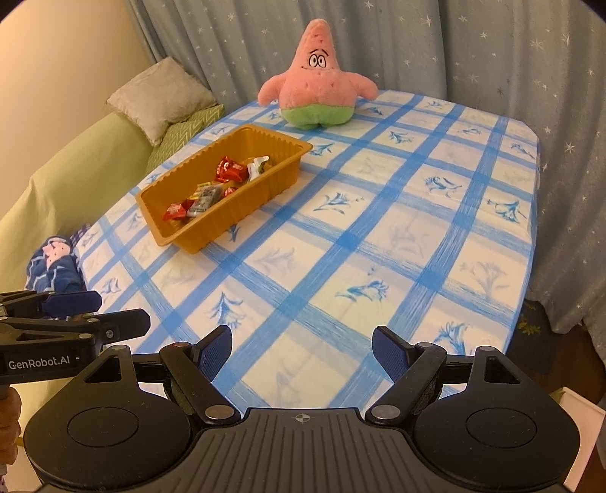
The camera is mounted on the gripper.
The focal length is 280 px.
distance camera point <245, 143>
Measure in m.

It's roughly 0.533 m from the lens.

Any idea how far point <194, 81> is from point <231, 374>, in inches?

Around 58.1 in.

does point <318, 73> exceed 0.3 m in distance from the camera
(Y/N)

Y

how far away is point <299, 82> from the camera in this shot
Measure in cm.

47.8 cm.

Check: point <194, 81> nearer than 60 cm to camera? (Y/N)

N

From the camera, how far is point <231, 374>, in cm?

Point <231, 374> sits about 27.9 cm away.

